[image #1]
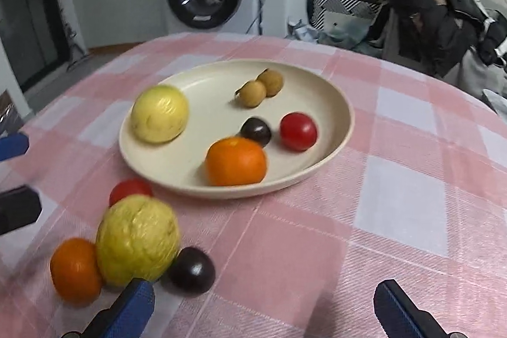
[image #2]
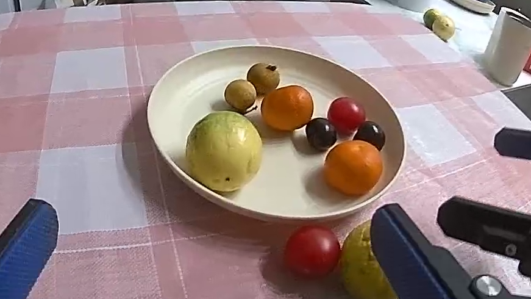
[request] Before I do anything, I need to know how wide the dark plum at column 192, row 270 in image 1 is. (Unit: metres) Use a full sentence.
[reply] From the image, the width of the dark plum at column 192, row 270 in image 1 is estimated at 0.025m.
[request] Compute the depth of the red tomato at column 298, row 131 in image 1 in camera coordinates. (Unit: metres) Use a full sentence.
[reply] The red tomato at column 298, row 131 in image 1 appears at a camera distance of 0.196m.
